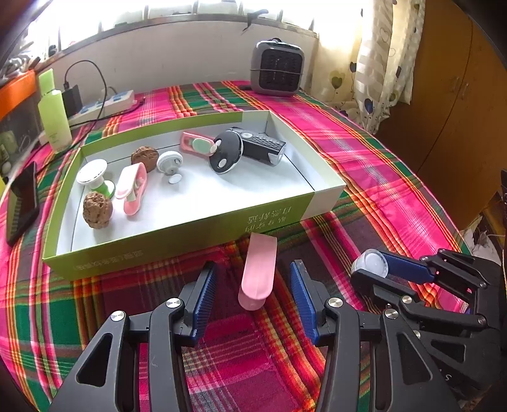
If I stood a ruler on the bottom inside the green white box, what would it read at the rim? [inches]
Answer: 1.4 inches.
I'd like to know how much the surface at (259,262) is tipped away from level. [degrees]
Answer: 5 deg.
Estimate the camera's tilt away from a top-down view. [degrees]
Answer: 42 deg.
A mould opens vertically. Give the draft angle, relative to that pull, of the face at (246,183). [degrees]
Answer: 90 deg.
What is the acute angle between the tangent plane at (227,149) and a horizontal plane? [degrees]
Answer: 48 deg.
